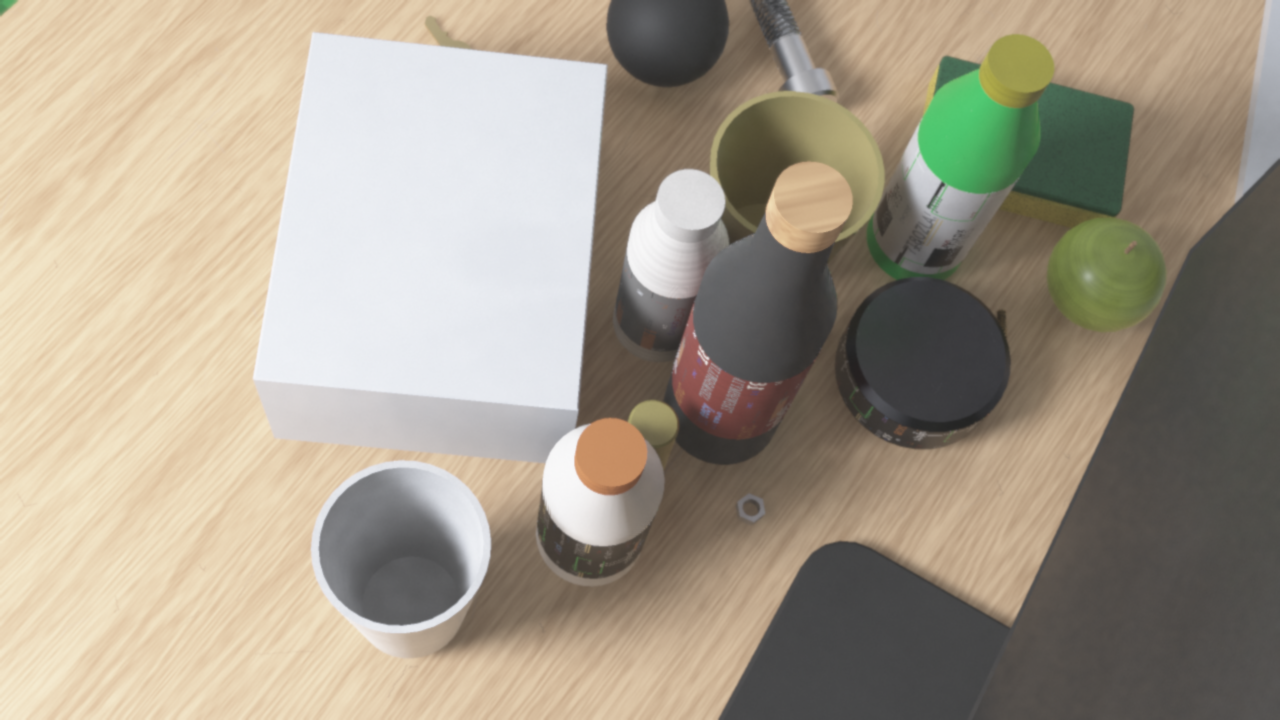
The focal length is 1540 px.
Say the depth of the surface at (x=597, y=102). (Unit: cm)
Seen from the camera, the surface at (x=597, y=102) lies at a depth of 75.6 centimeters.
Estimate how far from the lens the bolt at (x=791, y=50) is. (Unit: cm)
The depth of the bolt at (x=791, y=50) is 84.6 centimeters.
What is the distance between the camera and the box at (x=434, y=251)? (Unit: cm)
The box at (x=434, y=251) is at a depth of 71.7 centimeters.
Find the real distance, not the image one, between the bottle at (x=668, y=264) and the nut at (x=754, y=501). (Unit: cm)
The bottle at (x=668, y=264) and the nut at (x=754, y=501) sit about 14.0 centimeters from each other.
